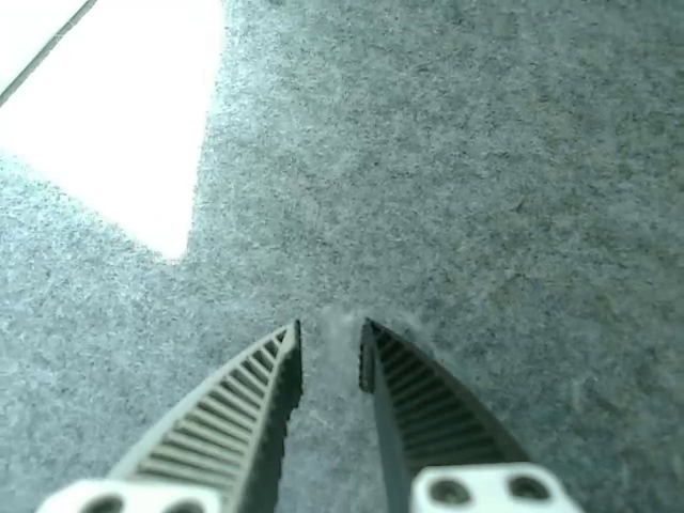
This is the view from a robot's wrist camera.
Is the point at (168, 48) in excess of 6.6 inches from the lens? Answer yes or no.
Yes.

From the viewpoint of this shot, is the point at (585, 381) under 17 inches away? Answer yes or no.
Yes.

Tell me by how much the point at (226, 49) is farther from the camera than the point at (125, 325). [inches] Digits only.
1.9

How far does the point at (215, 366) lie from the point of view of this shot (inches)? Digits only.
7.3

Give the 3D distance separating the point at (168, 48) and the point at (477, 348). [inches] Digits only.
8.0

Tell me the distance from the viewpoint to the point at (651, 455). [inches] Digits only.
6.7

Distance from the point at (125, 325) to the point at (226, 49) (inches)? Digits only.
5.6

